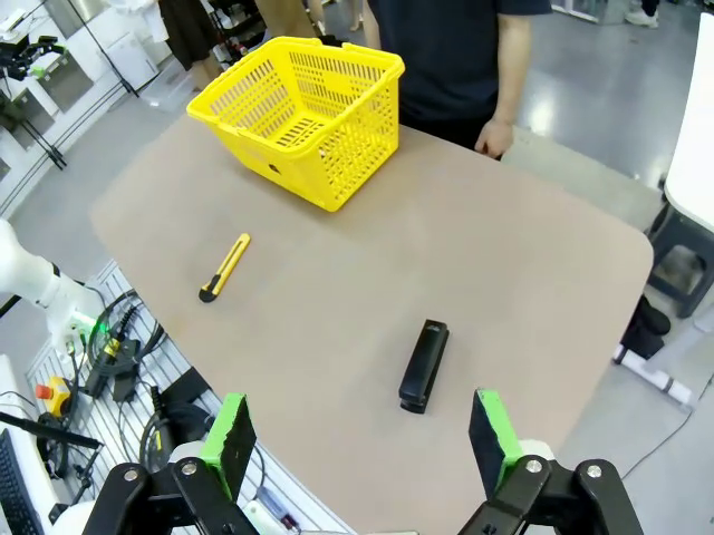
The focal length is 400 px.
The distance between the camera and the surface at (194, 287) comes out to 27.6 inches.
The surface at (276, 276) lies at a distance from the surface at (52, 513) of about 29.7 inches.
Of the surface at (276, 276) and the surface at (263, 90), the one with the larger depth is the surface at (263, 90).
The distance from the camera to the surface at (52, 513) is 23.6 inches.
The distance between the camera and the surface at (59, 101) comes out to 115.9 inches.
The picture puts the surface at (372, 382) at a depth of 21.1 inches.
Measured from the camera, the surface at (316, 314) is 23.9 inches away.
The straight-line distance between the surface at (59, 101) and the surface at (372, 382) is 167.0 inches.
